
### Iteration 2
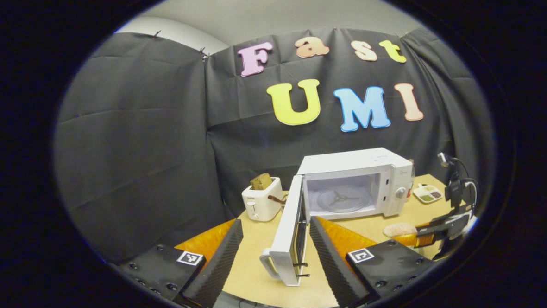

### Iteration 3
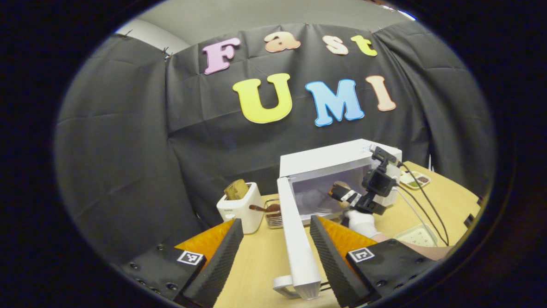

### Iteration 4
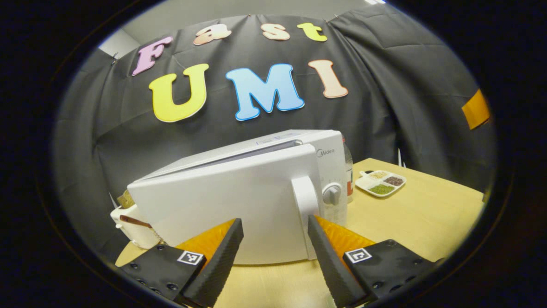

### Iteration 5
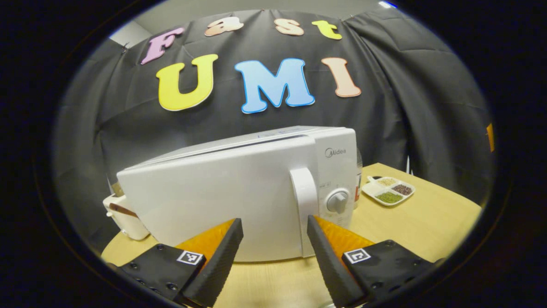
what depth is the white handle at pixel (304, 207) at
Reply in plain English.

About 14.7 cm.

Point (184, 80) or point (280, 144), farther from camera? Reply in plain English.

The farther one is point (184, 80).

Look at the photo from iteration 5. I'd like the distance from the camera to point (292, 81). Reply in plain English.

Estimated at 67.7 cm.

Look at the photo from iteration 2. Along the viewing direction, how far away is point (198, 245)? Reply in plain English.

About 7.9 cm.

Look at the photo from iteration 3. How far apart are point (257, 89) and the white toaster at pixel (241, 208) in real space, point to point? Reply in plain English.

The distance is about 75.7 cm.

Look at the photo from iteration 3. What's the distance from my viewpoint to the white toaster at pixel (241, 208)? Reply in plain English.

49.2 cm.

